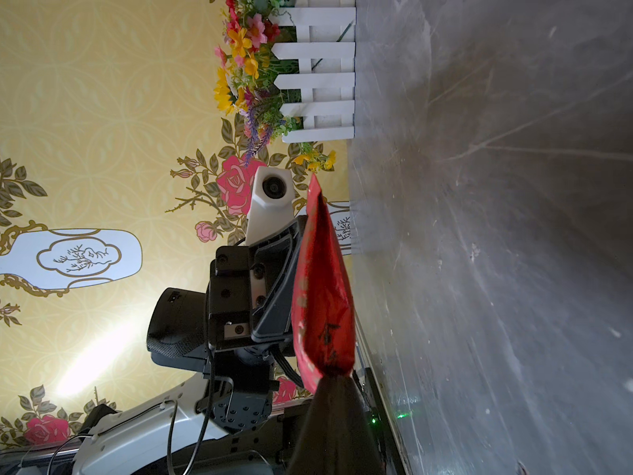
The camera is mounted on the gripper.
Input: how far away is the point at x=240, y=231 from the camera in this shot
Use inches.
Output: 24.1 inches
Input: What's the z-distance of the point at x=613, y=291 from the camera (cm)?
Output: 8.0 centimeters
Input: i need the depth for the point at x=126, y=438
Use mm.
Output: 320 millimeters
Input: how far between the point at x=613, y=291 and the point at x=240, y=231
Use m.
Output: 0.595 meters
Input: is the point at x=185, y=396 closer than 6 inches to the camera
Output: no
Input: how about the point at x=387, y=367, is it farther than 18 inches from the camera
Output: no
